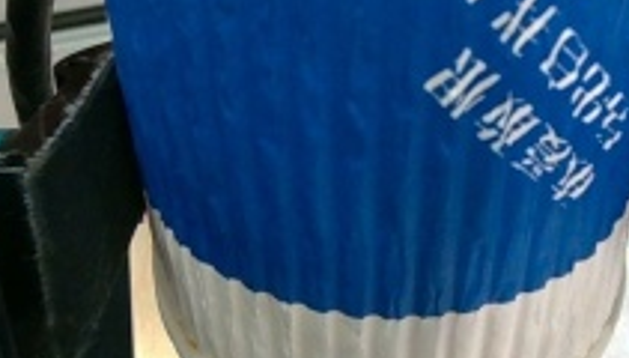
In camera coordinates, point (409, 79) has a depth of 5.9cm.
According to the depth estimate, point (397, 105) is 6.0cm from the camera.
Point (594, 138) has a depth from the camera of 6.8cm.
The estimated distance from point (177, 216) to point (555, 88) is 4.6cm.
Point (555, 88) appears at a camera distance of 6.2cm.
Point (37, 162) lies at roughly 7.0cm from the camera.
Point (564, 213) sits 7.2cm from the camera.
